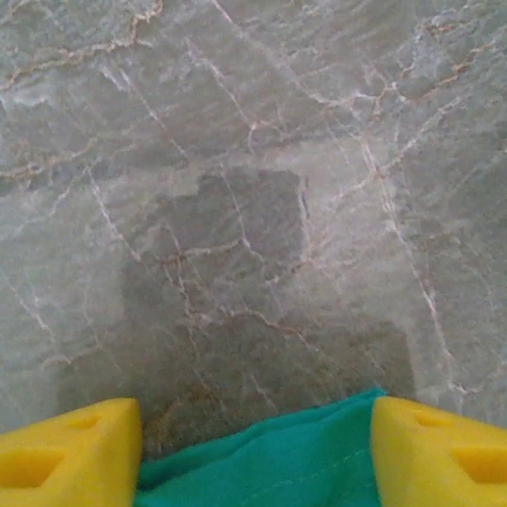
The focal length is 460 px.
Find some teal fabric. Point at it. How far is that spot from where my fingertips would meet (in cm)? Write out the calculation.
Where the fingertips would meet: at (255, 418), depth ≈ 9.3 cm
Teal fabric: at (297, 472), depth ≈ 9.3 cm
Ahead = object depth - fingertip depth = 9.3 - 9.3 = 0.0 cm
Right of the fingertips ≈ 0.9 cm
Down from the fingertips ≈ 1.1 cm
Distance = √(ahead² + right² + down²) = √(0.0² + 0.9² + 1.1²) = 1.4 cm
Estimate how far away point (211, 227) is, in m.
0.094
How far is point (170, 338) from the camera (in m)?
0.095
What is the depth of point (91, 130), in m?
0.092
